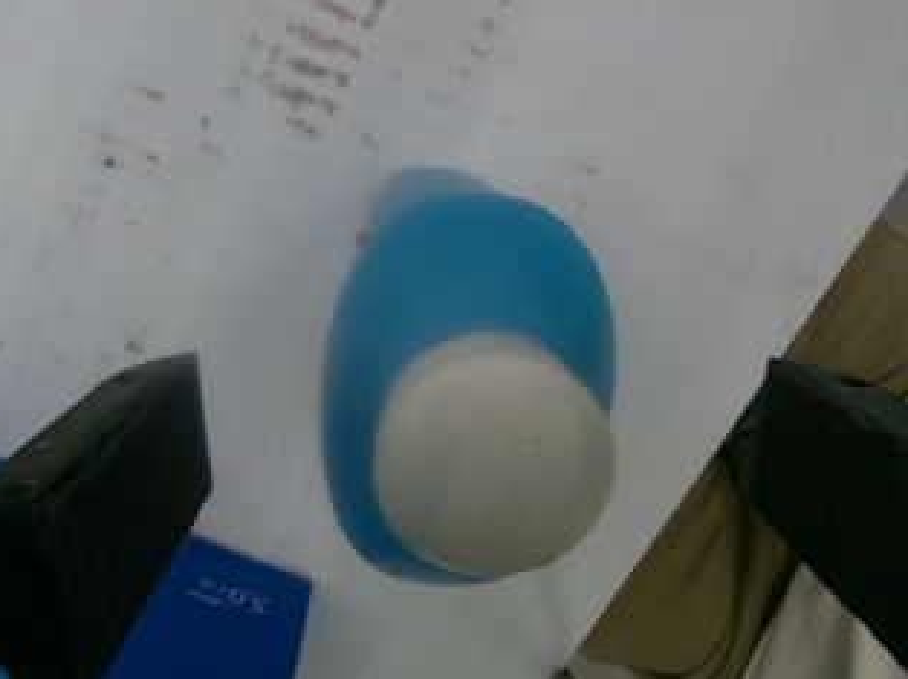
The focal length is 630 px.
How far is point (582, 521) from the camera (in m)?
0.081
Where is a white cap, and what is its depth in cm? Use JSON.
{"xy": [493, 455], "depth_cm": 7.3}
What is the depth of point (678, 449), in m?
0.293
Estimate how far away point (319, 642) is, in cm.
31.3
